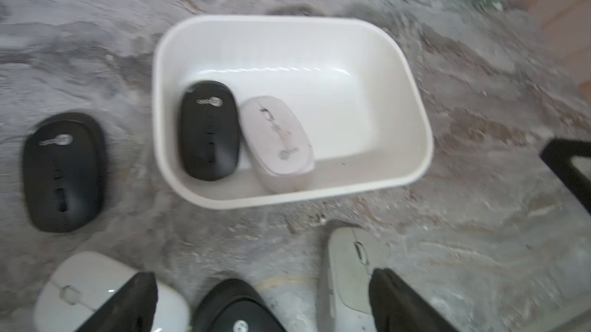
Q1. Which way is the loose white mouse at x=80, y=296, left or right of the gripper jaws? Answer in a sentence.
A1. In the photo, the loose white mouse at x=80, y=296 is found to the left of the gripper.

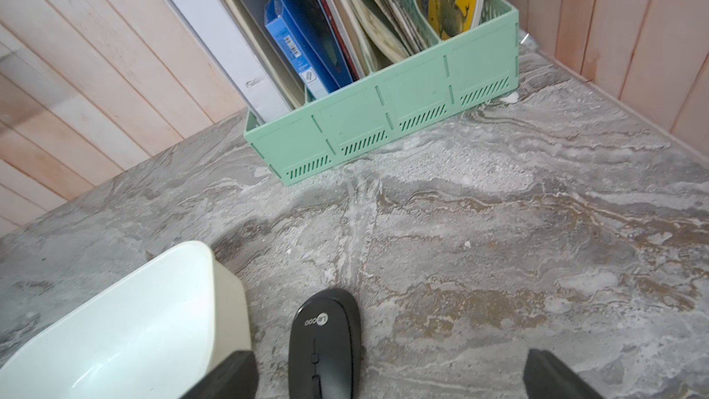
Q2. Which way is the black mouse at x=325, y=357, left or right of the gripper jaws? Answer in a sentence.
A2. In the photo, the black mouse at x=325, y=357 is found to the left of the gripper.

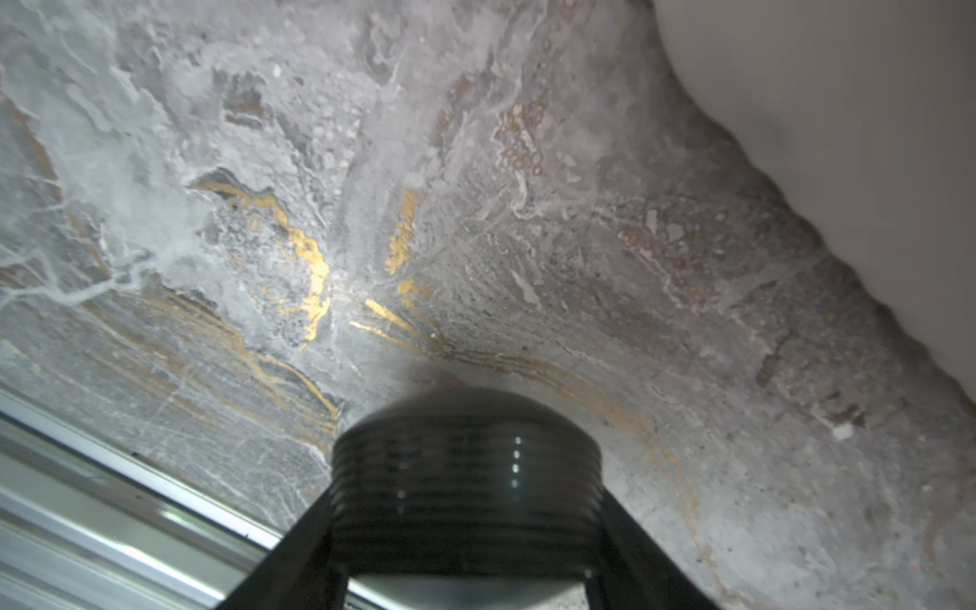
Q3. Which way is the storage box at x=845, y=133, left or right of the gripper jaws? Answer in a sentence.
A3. In the photo, the storage box at x=845, y=133 is found to the right of the gripper.

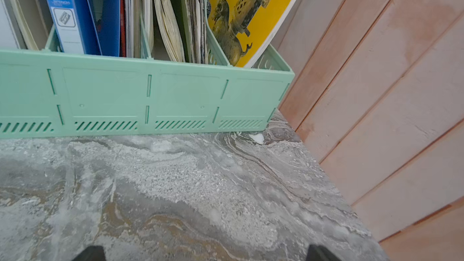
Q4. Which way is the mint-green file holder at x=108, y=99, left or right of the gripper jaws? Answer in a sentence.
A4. In the photo, the mint-green file holder at x=108, y=99 is found to the left of the gripper.

